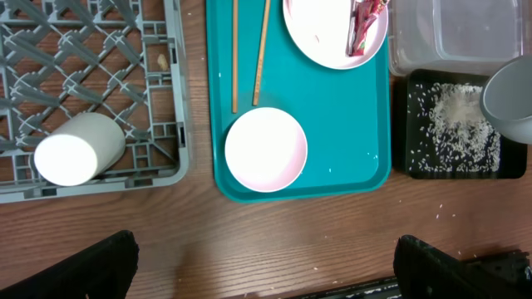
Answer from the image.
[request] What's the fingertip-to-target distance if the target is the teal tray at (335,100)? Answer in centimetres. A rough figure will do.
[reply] 40 centimeters
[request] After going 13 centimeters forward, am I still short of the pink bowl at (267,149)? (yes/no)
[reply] Yes
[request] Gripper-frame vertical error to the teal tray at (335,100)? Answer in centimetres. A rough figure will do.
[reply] 5 centimeters down
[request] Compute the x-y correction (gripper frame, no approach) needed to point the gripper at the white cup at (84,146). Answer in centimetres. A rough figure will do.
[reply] 18 centimeters left and 4 centimeters down
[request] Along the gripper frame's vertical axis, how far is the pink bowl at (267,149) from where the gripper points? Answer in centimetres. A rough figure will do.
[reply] 11 centimeters down
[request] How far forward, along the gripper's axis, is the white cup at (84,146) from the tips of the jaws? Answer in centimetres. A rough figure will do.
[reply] 17 centimeters
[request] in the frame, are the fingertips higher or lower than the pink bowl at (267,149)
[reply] Lower
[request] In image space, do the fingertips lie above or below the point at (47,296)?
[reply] Above
